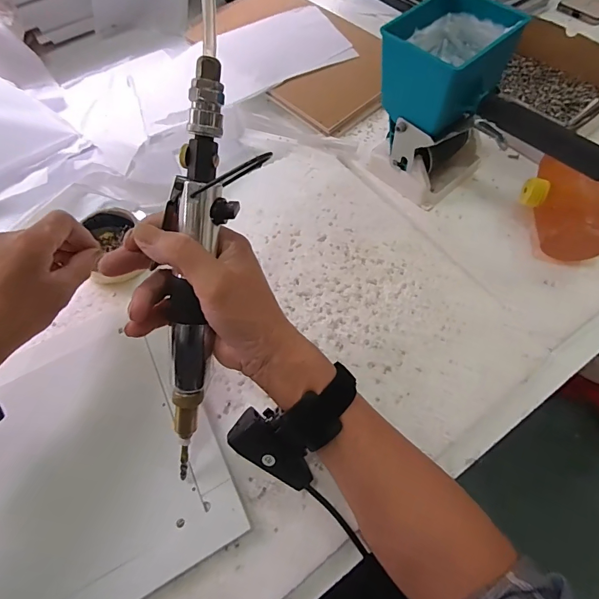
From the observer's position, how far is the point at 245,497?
0.362 m

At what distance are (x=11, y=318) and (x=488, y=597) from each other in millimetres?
385

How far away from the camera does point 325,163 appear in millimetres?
529

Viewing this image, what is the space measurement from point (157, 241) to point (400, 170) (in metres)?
0.310

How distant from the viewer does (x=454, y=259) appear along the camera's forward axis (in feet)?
1.459

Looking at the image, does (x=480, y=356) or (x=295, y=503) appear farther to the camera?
(x=480, y=356)

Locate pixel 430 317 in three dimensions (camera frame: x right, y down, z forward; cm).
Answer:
(13.6, 1.7, 41.8)

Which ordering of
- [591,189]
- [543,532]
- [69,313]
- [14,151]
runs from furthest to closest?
1. [543,532]
2. [14,151]
3. [69,313]
4. [591,189]

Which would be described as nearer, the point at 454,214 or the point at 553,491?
the point at 454,214

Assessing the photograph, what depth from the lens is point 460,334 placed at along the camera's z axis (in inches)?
15.98

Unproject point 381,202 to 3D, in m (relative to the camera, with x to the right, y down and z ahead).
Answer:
(0.101, -0.120, 0.487)

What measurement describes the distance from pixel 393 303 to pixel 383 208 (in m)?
0.127

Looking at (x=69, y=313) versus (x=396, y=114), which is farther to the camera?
(x=69, y=313)

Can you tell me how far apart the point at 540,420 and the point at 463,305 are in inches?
41.72

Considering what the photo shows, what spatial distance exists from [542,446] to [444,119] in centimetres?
121.1

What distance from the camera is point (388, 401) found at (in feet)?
1.265

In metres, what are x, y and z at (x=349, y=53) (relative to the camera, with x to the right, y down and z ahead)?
(0.080, -0.389, 0.613)

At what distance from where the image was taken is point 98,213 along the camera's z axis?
0.480m

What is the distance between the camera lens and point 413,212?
1.559 feet

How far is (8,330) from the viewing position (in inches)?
12.58

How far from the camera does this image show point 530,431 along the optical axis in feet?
4.134

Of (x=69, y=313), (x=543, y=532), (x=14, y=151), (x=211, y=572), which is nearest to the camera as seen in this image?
(x=211, y=572)

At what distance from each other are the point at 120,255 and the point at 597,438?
1.356 meters
